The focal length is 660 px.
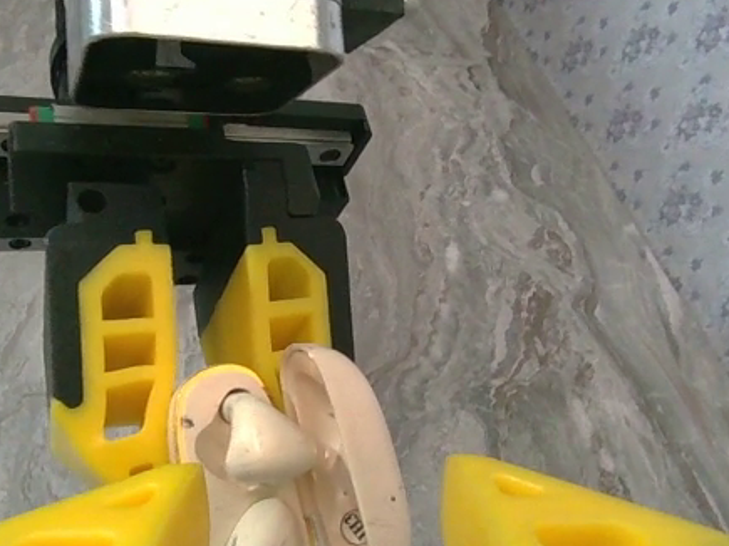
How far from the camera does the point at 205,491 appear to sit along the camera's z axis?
92 millimetres

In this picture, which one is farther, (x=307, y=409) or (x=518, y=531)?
(x=307, y=409)

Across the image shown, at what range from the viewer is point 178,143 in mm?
153

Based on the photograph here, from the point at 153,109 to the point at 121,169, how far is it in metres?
0.019

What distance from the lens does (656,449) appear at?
1.687ft

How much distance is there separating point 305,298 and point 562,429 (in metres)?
0.377

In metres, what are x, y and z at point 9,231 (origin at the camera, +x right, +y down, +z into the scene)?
(-0.092, -0.011, 0.163)

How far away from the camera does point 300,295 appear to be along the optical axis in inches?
6.36

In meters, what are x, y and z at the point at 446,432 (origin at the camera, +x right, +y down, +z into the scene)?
(0.053, 0.104, 0.439)

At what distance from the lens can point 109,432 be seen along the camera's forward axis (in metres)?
0.138

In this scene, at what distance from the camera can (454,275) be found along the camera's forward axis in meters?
0.527

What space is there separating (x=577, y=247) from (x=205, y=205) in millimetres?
508

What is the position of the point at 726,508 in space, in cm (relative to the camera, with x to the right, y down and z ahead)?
(26.8, 17.4, 51.0)

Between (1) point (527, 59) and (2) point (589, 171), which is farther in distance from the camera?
(1) point (527, 59)

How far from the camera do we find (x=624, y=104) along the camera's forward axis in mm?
723

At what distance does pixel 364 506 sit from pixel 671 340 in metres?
0.548

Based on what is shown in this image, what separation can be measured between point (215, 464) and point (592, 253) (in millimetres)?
550

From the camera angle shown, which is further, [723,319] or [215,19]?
[723,319]

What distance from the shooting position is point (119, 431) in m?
0.140

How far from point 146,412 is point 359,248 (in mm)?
366

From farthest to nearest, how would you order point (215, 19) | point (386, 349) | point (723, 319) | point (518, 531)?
1. point (723, 319)
2. point (386, 349)
3. point (215, 19)
4. point (518, 531)

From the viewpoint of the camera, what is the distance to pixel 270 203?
0.161m

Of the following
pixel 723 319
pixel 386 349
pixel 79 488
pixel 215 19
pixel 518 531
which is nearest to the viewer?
pixel 518 531
